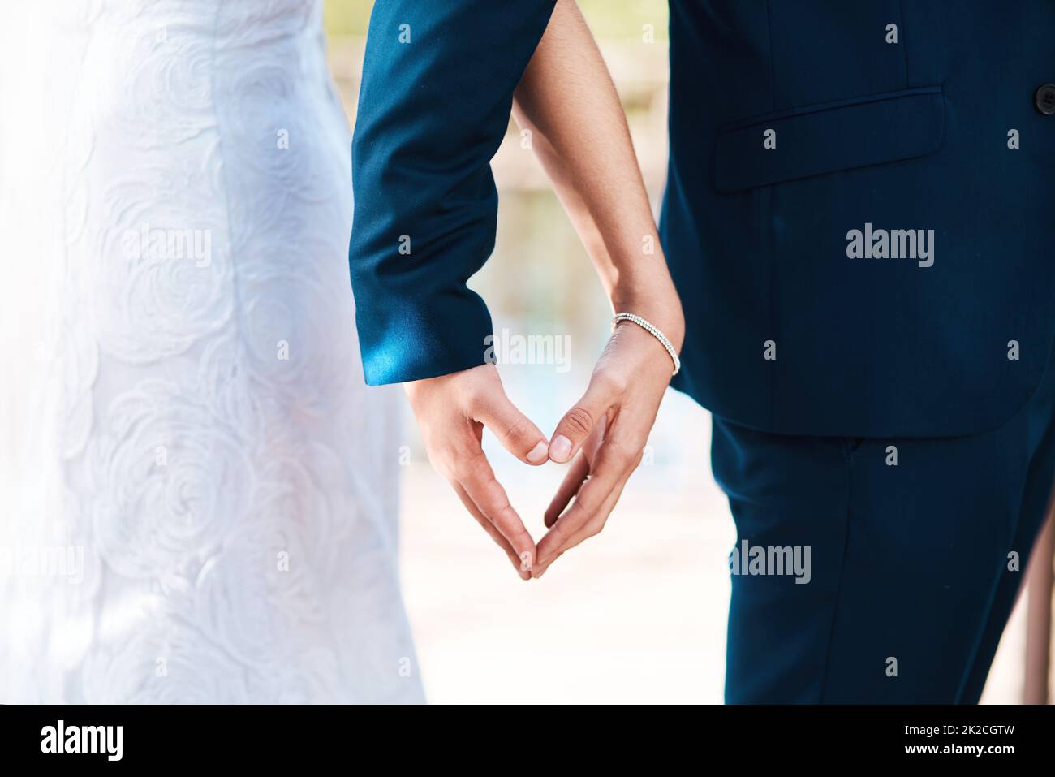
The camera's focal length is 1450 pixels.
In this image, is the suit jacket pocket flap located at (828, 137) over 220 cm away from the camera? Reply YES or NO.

NO

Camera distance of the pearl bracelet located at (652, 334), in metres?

approx. 0.909 m

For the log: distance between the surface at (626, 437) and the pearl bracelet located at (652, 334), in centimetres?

approx. 6.9 cm

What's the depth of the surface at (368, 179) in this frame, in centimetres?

approx. 86.6 cm

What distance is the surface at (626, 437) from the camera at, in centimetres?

approx. 89.1 cm

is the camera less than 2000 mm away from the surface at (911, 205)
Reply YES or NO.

YES

